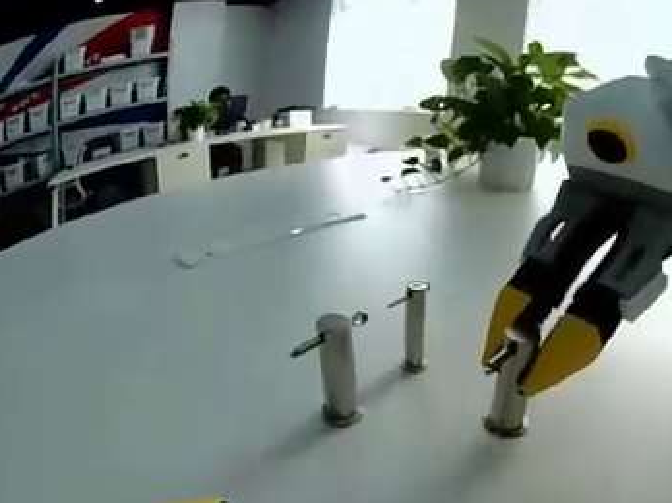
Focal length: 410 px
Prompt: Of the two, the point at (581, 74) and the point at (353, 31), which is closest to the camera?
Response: point at (581, 74)

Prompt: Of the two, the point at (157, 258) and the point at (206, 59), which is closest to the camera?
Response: point at (157, 258)

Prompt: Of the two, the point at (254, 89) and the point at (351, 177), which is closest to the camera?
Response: point at (351, 177)

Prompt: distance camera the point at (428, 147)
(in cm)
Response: 85.6

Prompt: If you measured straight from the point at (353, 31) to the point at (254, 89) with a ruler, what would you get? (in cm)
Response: 199.4

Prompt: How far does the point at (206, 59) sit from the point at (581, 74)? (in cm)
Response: 526.5

